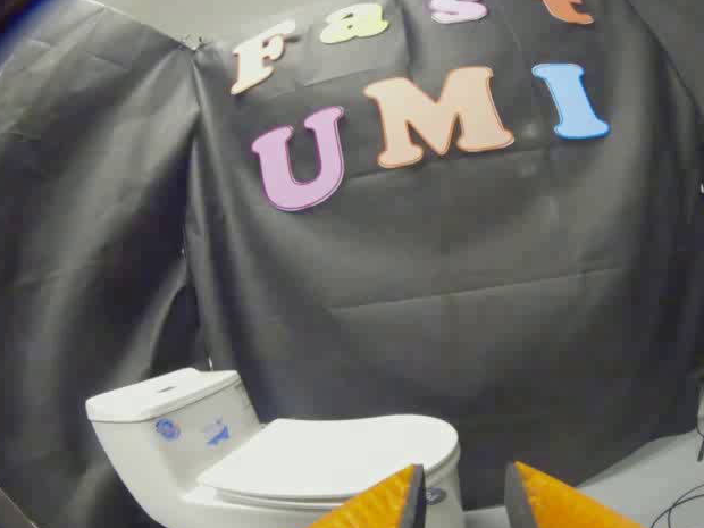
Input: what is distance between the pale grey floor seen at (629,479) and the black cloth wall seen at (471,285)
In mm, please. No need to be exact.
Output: About 797 mm, straight-line.
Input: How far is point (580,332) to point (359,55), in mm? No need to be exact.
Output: Around 1192 mm, point to point.
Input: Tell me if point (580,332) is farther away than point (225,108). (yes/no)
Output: No
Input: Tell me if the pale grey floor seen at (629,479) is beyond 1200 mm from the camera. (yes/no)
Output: No
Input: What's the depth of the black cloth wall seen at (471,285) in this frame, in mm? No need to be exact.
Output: Maybe 832 mm.
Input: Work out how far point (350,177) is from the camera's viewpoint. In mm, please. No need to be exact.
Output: It's roughly 971 mm from the lens.
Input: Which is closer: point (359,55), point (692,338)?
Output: Point (692,338) is closest.
